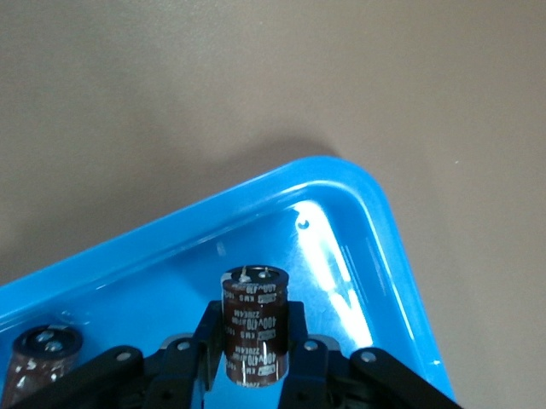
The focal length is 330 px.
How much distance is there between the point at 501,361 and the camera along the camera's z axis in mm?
215

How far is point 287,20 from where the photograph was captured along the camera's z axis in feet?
0.540

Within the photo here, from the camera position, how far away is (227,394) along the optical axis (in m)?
0.194

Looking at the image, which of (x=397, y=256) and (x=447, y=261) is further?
(x=447, y=261)

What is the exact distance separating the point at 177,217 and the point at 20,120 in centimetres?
9.4

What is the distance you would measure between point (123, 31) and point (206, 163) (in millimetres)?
73

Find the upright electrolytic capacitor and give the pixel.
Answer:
(255, 313)

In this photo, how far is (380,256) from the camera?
16.0 centimetres

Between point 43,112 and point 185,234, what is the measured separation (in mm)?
94

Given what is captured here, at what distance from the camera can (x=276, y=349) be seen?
14.3cm

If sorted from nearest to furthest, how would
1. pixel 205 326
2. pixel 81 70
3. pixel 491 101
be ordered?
pixel 205 326 < pixel 81 70 < pixel 491 101

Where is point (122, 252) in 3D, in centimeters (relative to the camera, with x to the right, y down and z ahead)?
(-6.7, 2.0, 14.4)

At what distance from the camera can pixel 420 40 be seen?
17.4cm

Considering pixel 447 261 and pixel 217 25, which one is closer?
pixel 217 25

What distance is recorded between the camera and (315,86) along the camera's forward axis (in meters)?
0.172

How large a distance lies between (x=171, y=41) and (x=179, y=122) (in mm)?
39

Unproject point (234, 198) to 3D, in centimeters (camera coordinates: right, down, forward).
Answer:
(-1.8, -0.4, 14.5)

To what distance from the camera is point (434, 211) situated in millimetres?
191
